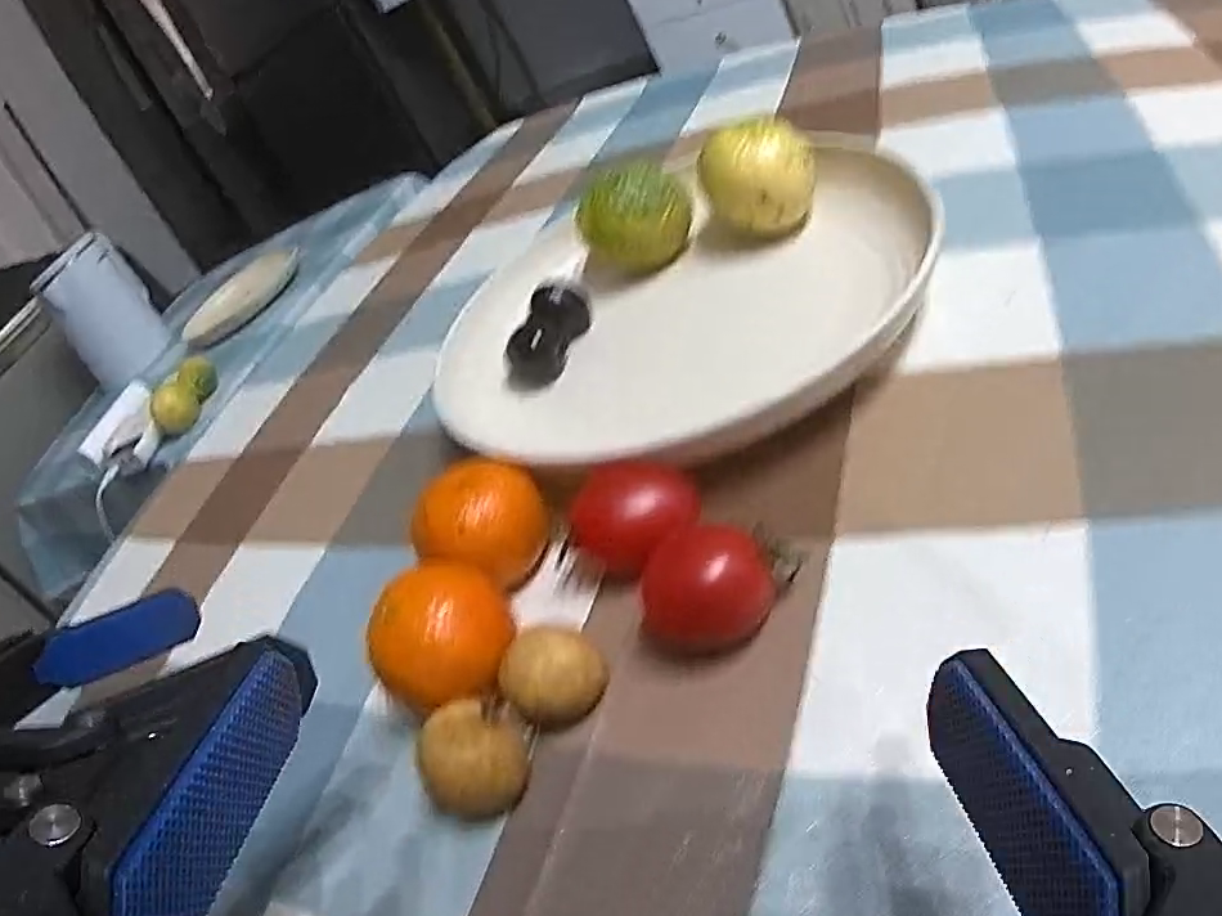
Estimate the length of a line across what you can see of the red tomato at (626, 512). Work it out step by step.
True size ≈ 3.2 cm
Opposite edges: (583, 551), (674, 469)
Size in pixels = sqrt((674 - 583)^2 + (551 - 469)^2) = 122 px
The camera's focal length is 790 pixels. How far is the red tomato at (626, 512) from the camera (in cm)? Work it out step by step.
Depth = focal length * true size / size in pixels = 790 * 3.2 / 122 = 20.7 cm
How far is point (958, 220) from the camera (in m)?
0.275
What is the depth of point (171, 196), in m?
2.740
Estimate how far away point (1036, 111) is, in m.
0.316
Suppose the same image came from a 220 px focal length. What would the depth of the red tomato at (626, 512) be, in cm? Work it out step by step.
Depth = focal length * true size / size in pixels = 220 * 3.2 / 122 = 5.8 cm
